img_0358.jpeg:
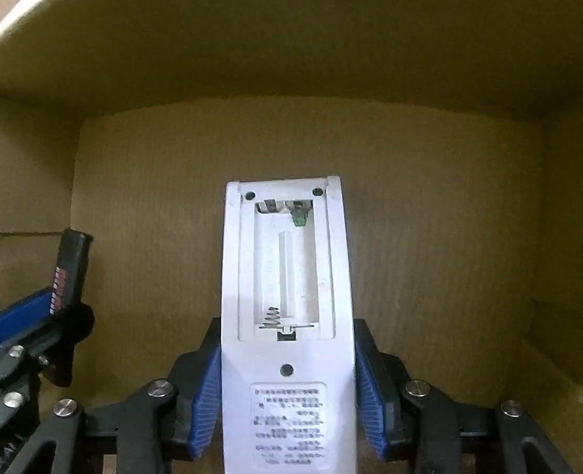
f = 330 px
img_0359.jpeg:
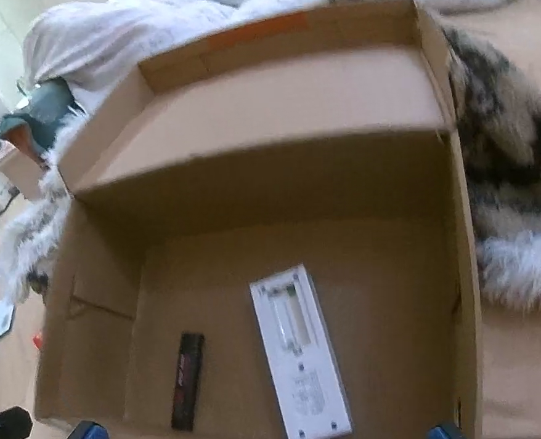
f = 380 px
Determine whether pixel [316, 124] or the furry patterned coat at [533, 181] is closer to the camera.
pixel [316, 124]

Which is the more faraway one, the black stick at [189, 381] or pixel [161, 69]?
pixel [161, 69]

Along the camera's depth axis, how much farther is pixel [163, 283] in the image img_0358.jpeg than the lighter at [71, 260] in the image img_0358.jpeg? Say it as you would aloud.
thirty-four millimetres

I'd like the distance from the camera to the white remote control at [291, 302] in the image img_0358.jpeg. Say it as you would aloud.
one hundred twelve millimetres

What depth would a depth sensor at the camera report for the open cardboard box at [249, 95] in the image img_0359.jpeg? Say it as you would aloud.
two hundred ninety-four millimetres

